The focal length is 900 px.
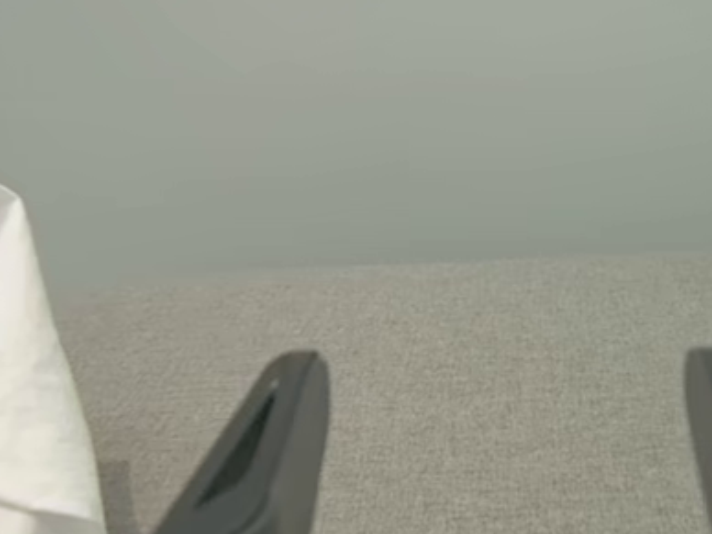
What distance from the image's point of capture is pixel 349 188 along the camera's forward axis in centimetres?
72.3

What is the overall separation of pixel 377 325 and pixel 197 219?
0.397m

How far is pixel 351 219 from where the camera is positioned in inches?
28.96

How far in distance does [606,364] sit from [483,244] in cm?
39.8

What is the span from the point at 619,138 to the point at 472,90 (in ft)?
0.382

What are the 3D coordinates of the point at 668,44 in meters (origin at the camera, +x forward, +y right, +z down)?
(0.624, 0.224, -0.161)

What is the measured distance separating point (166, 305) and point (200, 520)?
0.373 metres

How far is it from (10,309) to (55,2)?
0.499 m

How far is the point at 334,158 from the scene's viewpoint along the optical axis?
71.4cm

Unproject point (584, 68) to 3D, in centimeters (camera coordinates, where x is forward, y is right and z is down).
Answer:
(64.5, 16.6, -14.5)

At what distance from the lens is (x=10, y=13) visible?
2.323ft

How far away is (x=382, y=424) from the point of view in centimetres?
31.9

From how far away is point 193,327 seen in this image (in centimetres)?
42.0

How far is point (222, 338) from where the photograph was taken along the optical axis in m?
0.407

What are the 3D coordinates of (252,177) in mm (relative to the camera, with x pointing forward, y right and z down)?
(734, -77, -70)

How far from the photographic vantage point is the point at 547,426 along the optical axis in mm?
300

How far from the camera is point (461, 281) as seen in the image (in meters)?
0.426
